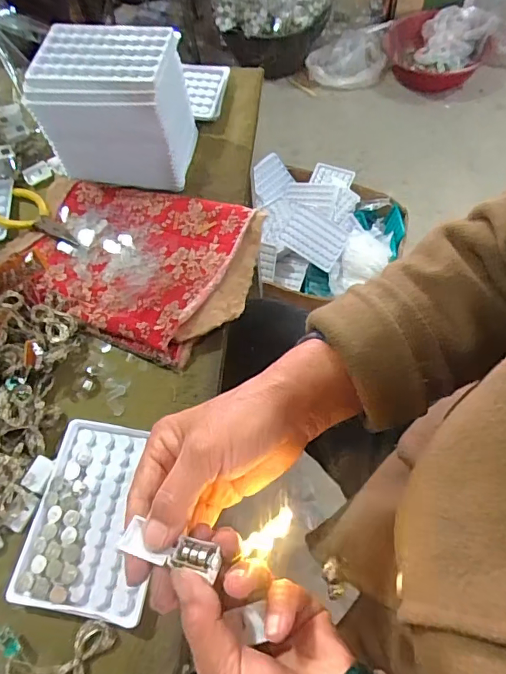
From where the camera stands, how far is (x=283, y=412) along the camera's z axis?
0.915 ft

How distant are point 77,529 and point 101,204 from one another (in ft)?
1.007

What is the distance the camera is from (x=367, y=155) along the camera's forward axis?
1527mm

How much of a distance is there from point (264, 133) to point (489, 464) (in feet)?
5.076

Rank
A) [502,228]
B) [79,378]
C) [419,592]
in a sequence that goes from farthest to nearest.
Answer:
[79,378], [502,228], [419,592]

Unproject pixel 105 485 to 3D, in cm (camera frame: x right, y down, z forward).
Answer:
(-11.1, 11.2, 35.2)

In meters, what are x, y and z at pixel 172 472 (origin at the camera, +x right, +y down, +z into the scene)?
(-0.044, 0.075, 0.259)

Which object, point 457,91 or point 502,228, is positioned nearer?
point 502,228

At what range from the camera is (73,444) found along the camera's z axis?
0.367m

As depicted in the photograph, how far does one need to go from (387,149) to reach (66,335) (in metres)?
1.398

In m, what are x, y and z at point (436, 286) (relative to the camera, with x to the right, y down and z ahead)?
(0.119, -0.032, 0.303)

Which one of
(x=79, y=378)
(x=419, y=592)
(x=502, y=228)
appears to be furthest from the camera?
(x=79, y=378)

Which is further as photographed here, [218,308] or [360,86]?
[360,86]

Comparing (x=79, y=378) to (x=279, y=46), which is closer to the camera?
(x=79, y=378)

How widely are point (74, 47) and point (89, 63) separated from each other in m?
0.029

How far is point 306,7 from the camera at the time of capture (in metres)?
1.486

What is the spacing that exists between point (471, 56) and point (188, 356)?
66.64 inches

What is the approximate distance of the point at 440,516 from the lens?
0.236 metres

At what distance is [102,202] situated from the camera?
47.4 centimetres

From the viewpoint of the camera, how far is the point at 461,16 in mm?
1576

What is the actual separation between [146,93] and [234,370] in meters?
0.263

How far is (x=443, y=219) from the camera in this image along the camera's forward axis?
137.1 cm

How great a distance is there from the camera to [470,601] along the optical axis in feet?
0.674
